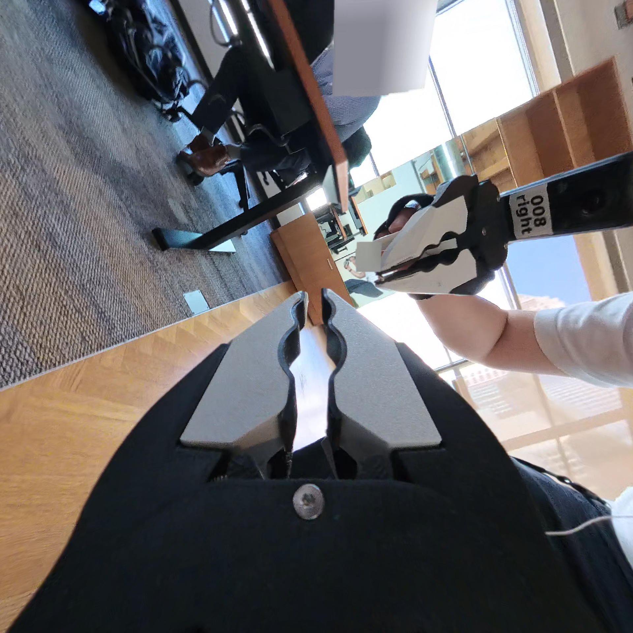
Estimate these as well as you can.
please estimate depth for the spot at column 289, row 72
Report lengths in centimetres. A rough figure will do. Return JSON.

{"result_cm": 69}

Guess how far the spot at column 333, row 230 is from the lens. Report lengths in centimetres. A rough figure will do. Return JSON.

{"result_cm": 339}

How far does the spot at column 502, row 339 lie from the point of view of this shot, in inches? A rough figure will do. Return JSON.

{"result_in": 16}

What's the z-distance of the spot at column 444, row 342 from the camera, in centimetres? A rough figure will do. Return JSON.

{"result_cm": 42}

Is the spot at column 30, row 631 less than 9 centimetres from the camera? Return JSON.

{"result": true}

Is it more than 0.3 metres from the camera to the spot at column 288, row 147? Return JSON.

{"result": true}

